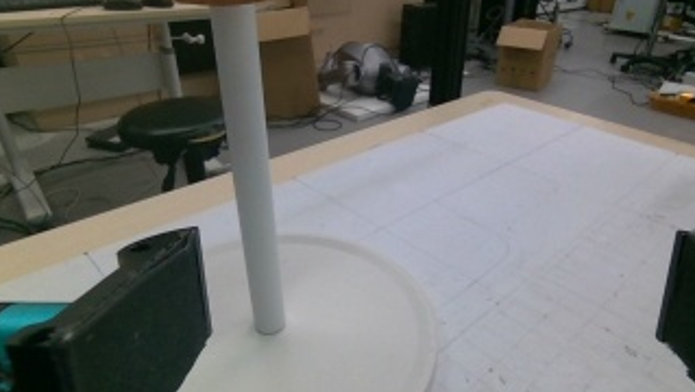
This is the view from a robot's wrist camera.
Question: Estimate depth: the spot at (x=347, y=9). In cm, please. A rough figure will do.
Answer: 306 centimeters from the camera.

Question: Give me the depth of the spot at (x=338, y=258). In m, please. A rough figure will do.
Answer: About 0.36 meters.

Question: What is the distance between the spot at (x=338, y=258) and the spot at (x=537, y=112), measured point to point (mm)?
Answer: Approximately 470 millimeters.

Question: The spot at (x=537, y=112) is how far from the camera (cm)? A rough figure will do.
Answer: I'd say 69 centimeters.

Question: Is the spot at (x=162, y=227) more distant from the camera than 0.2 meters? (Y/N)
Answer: Y

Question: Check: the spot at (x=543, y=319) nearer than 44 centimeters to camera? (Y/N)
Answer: Y

